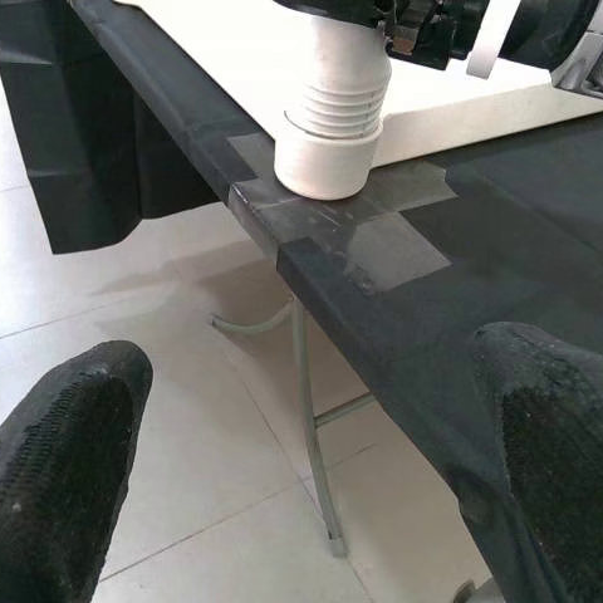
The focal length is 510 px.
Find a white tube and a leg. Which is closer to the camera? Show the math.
White tube: at (327, 141), depth ≈ 26.8 cm
Leg: at (336, 524), depth ≈ 82.7 cm
Compare the depths: 26.8 < 82.7
Answer: white tube
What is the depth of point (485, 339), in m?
0.095
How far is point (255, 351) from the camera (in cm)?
105.0
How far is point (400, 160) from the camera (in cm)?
33.1
